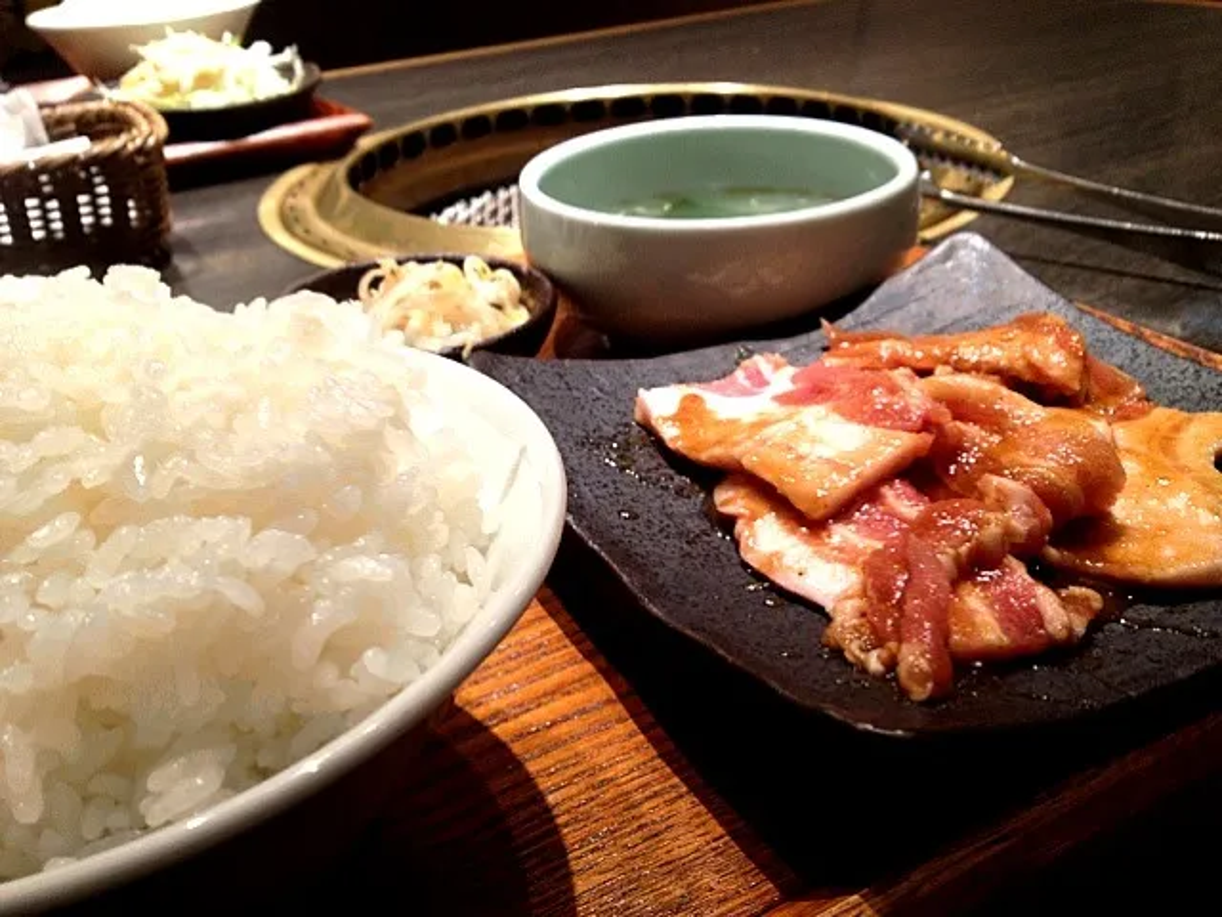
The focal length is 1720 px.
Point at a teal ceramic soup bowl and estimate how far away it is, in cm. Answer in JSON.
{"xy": [718, 218], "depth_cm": 57.3}
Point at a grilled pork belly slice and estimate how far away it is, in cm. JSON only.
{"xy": [913, 574], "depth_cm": 41.0}
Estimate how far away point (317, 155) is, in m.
0.757
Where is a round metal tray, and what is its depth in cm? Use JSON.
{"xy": [506, 134], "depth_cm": 77.7}
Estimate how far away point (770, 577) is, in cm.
42.6
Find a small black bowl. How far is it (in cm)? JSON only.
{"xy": [497, 342], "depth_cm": 51.4}
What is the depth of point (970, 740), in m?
0.373
